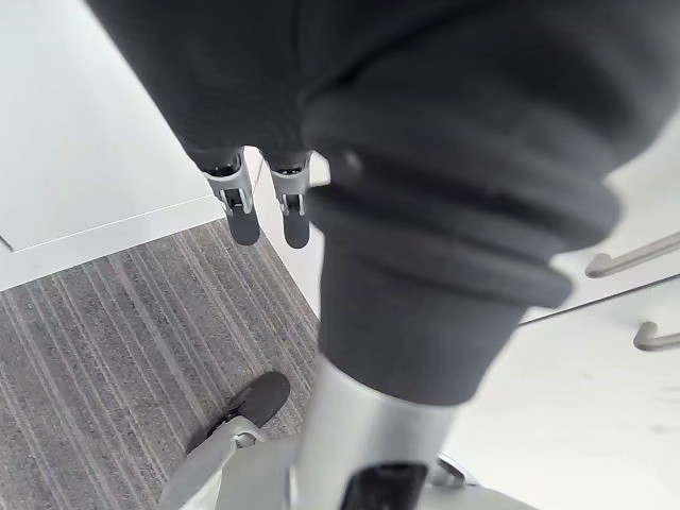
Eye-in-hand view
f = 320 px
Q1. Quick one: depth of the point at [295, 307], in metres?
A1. 0.735 metres

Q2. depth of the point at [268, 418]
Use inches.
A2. 24.2 inches

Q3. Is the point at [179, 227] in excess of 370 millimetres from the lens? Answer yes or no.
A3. yes

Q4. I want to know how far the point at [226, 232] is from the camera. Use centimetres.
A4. 74.3 centimetres

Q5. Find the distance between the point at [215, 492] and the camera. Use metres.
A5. 0.104 metres

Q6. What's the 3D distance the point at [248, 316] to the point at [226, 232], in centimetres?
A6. 20.3 centimetres

